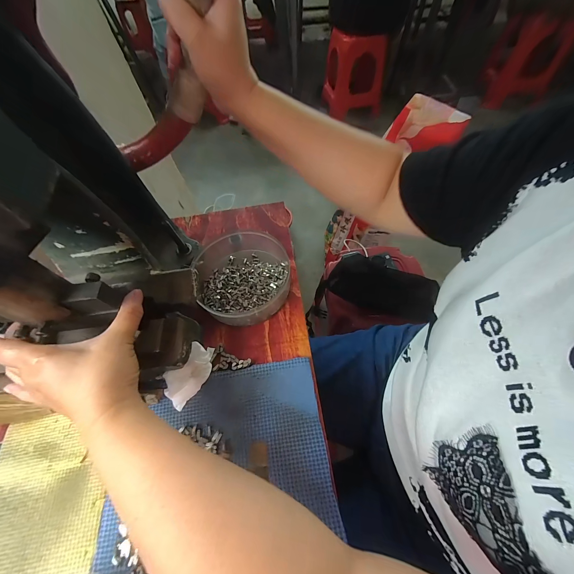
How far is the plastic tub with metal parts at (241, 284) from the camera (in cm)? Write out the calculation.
Opposite edges: (192, 277), (290, 277)
Real span ~ 14.6 cm
Span in pixels = 290 - 192 = 98 px
Focal length ~ 250 px
Depth = focal length * real span / span in pixels = 250 * 14.6 / 98 = 37.2 cm
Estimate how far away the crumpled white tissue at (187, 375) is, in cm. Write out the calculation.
Opposite edges: (213, 348), (168, 398)
Real span ~ 8.2 cm
Span in pixels = sqrt((213 - 168)**2 + (398 - 348)**2) = 67 px
Depth = focal length * real span / span in pixels = 250 * 8.2 / 67 = 30.6 cm
